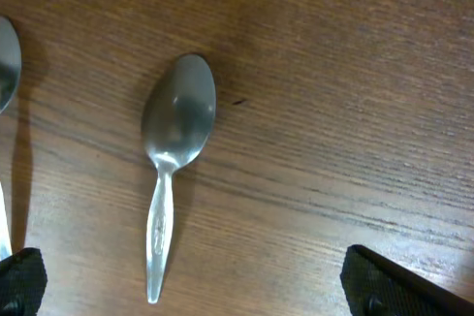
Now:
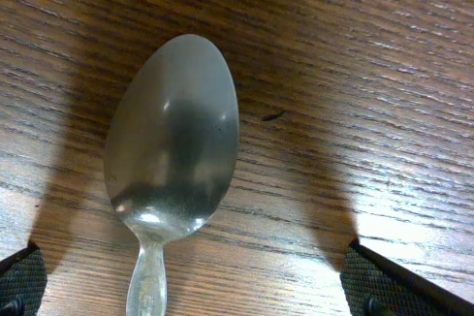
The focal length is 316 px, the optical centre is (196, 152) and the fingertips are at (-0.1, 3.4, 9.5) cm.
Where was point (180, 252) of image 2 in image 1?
[185, 194]
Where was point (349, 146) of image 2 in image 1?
[288, 123]
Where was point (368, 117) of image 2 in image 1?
[297, 104]
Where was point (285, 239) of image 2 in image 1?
[253, 188]
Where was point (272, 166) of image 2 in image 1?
[240, 134]
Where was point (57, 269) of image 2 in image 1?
[104, 203]
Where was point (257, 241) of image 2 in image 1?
[234, 188]
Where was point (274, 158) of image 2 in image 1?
[241, 129]
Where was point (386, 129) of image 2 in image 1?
[309, 112]
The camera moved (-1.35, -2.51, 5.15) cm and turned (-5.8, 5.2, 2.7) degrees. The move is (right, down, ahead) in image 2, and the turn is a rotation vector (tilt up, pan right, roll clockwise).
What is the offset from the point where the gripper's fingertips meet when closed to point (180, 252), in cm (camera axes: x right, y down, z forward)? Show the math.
Match in image 1: (185, 194)
Lens distortion: small
Corrected for the turn = (185, 194) rotated by (5.8, -5.2, -2.7) degrees = (158, 163)
Parallax in y = 163 - 252 = -89 px
Pixels from centre = 163 - 152 = 11 px
Depth = (focal length * move down - pixels from centre * move ahead) / parallax = (316 * (-2.51) - 11 * 5.15) / (-89) = (-793.16 - 56.65) / (-89) = -849.81 / (-89) = 9.5 cm
Right of the camera = (x - centre x) * depth / focal length = (180 - 196) * 9.5 / 316 = -0.5 cm
Down from the camera = (y - centre y) * depth / focal length = (252 - 152) * 9.5 / 316 = 3.0 cm
Offset = (right, down, depth) - fingertips = (-0.5, 3.0, 9.5) - (-0.1, 3.4, 9.5) = (-0.4, -0.4, 0.0) cm
Between the fingers? yes
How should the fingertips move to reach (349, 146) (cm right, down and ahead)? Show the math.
Match in image 1: (288, 123)
Lens distortion: small
Corrected for the turn = (288, 123) rotated by (5.8, -5.2, -2.7) degrees = (257, 88)
Parallax in x = 257 - 349 = -92 px
Pixels from centre = 257 - 196 = 61 px
Depth = (focal length * move right - pixels from centre * move ahead) / parallax = (316 * (-1.35) - 61 * 5.15) / (-92) = (-426.6 - 314.15) / (-92) = -740.75 / (-92) = 8.1 cm
Right of the camera = (x - centre x) * depth / focal length = (349 - 196) * 8.1 / 316 = 3.9 cm
Down from the camera = (y - centre y) * depth / focal length = (146 - 152) * 8.1 / 316 = -0.2 cm
Offset = (right, down, depth) - fingertips = (3.9, -0.2, 8.1) - (-0.1, 3.4, 9.5) = (4.0, -3.6, -1.4) cm
Between the fingers? no
